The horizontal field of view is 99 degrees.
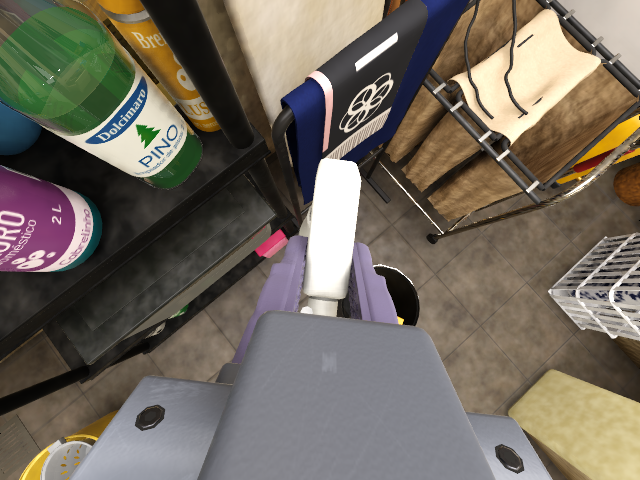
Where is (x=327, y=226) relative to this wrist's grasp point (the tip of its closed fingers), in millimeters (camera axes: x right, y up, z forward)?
(-1, 14, -28)

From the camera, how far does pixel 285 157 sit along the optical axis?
1.668 ft

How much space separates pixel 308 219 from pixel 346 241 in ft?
0.165

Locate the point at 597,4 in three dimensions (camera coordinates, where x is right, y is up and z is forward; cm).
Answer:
(77.9, 66.1, 77.1)

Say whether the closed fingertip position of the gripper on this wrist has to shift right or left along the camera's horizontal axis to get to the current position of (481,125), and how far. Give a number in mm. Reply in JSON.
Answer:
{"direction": "right", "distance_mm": 426}

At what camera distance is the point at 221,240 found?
0.662 metres

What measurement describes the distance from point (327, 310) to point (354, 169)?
3.00 inches

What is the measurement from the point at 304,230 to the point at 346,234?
128 millimetres

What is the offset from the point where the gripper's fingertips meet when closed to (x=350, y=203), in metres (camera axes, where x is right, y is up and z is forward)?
(0.011, 0.026, -0.028)

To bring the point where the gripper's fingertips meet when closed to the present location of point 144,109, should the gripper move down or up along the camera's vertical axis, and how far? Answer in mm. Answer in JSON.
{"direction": "up", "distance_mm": 148}

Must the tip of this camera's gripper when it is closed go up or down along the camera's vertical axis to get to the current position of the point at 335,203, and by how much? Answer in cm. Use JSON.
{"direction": "up", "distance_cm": 2.6}

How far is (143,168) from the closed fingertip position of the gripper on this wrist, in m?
0.313

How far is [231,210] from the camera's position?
0.668m

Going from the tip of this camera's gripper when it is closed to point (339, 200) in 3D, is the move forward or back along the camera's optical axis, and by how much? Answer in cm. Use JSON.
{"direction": "back", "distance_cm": 2.8}

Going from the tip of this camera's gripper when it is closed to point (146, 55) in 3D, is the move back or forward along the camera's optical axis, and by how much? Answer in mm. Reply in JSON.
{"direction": "forward", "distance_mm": 123}

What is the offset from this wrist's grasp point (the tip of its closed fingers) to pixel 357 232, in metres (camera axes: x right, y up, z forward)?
(0.187, 0.045, 1.239)

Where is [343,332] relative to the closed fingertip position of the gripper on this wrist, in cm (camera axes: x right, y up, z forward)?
(-0.1, -0.8, -12.3)

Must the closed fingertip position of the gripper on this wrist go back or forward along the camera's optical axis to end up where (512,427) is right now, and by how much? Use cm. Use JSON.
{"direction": "back", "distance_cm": 11.1}

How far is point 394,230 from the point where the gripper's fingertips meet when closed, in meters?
1.302

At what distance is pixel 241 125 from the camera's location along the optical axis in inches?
15.39
